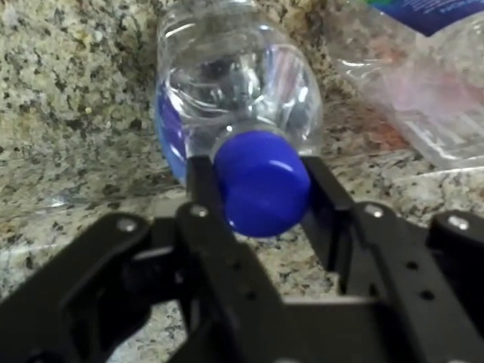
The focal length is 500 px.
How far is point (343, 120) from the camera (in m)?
0.293
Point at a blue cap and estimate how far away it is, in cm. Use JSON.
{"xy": [264, 182], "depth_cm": 14.6}
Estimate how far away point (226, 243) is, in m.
0.108
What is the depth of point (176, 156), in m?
0.188
